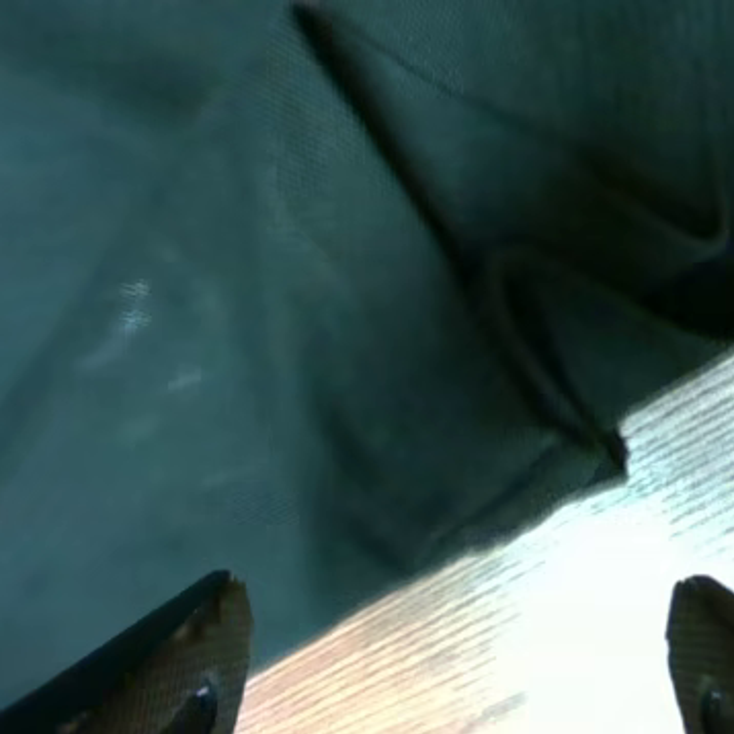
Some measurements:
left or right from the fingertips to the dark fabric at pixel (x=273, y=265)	Left
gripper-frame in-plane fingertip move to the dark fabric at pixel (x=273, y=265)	Left 4 centimetres, up 3 centimetres
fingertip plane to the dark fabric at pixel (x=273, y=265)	6 centimetres
